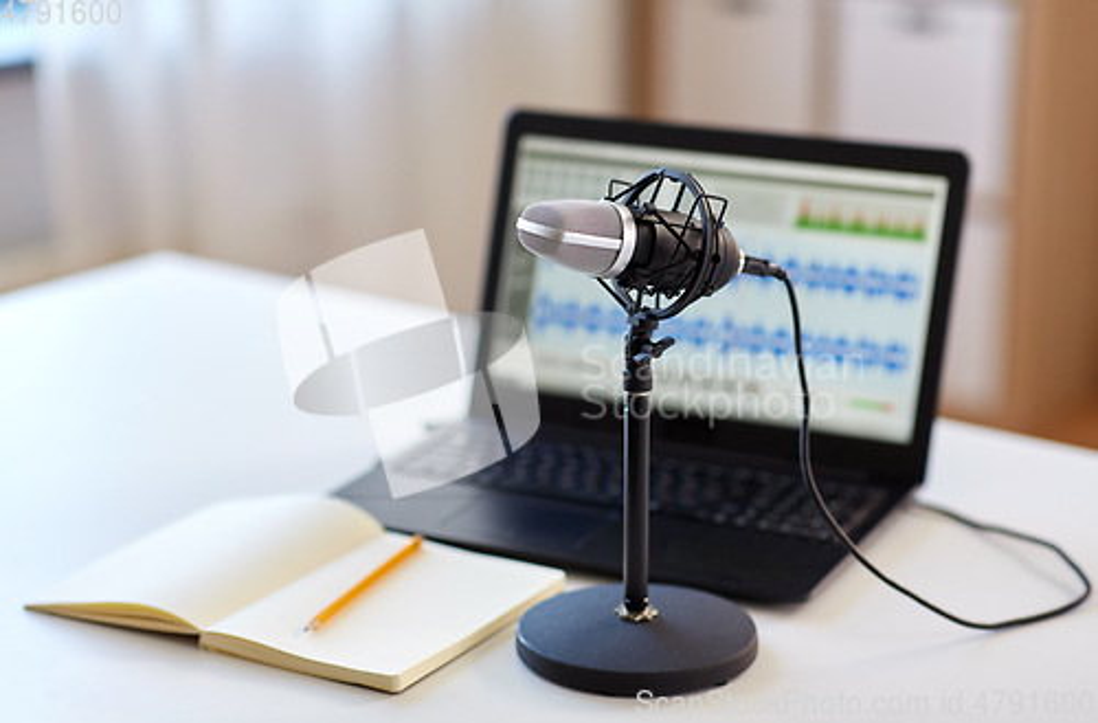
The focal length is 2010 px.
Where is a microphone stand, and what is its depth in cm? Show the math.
Position in the image: (626, 614)
Opposite edges: (631, 693), (670, 170)
Apparent size = √((670 − 631)² + (693 − 170)²) = 524 px
Physical size ≈ 30.9 cm
Distance from the camera = focal length × physical size ÷ apparent size = 2010 × 30.9 ÷ 524 = 118.5 cm
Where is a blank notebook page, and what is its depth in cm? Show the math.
Position in the image: (394, 607)
Opposite edges: (214, 633), (561, 581)
Apparent size = √((561 − 214)² + (633 − 581)²) = 351 px
Physical size ≈ 21.7 cm
Distance from the camera = focal length × physical size ÷ apparent size = 2010 × 21.7 ÷ 351 = 124.3 cm
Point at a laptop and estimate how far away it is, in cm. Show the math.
Position in the image: (714, 363)
Opposite edges: (438, 539), (965, 187)
Apparent size = √((965 − 438)² + (539 − 187)²) = 634 px
Physical size ≈ 45.4 cm
Distance from the camera = focal length × physical size ÷ apparent size = 2010 × 45.4 ÷ 634 = 143.9 cm
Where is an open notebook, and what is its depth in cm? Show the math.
Position in the image: (295, 581)
Opposite edges: (31, 603), (554, 594)
Apparent size = √((554 − 31)² + (603 − 594)²) = 523 px
Physical size ≈ 32.7 cm
Distance from the camera = focal length × physical size ÷ apparent size = 2010 × 32.7 ÷ 523 = 125.7 cm
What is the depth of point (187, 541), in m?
1.310
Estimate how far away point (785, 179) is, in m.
1.461
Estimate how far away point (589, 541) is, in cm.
134.0
